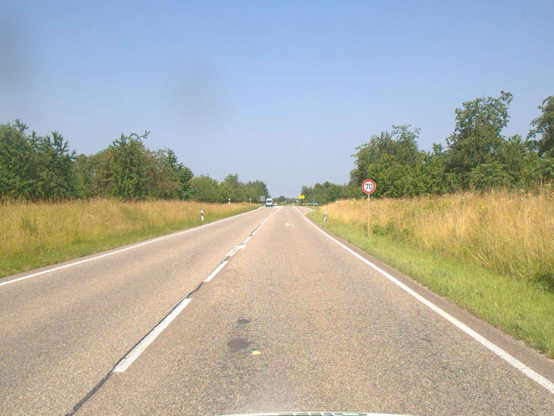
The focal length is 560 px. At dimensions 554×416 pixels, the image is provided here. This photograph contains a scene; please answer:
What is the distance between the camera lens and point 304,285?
35.4ft

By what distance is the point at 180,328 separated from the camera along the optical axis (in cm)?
710

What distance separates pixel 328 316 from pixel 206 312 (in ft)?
5.86

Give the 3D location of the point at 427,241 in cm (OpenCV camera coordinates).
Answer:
(495, 106, 1821)

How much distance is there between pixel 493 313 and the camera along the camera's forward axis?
7.65 metres

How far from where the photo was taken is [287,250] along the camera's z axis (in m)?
19.3

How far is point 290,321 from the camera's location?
7558 mm

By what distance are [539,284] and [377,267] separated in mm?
4556

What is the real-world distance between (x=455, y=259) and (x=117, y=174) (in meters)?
55.0

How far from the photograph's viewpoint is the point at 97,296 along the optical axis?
31.5ft

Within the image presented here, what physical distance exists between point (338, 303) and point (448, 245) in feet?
26.3

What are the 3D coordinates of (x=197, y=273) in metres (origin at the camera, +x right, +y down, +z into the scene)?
(-1.84, 1.43, 12.95)

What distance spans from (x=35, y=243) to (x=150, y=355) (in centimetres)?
1307

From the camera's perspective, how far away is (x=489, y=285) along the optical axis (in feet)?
32.4

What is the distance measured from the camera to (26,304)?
8791 millimetres

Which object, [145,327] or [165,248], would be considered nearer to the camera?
[145,327]

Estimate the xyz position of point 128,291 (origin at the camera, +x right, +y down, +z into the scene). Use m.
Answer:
(-2.70, 1.45, 10.25)

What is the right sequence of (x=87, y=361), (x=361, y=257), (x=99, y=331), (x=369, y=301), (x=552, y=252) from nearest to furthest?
(x=87, y=361) < (x=99, y=331) < (x=369, y=301) < (x=552, y=252) < (x=361, y=257)

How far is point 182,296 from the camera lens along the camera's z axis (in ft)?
31.5

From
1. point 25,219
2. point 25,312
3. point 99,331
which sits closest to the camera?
point 99,331

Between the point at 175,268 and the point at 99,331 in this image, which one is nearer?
the point at 99,331

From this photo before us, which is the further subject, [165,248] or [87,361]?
[165,248]

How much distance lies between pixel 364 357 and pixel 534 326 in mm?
2433
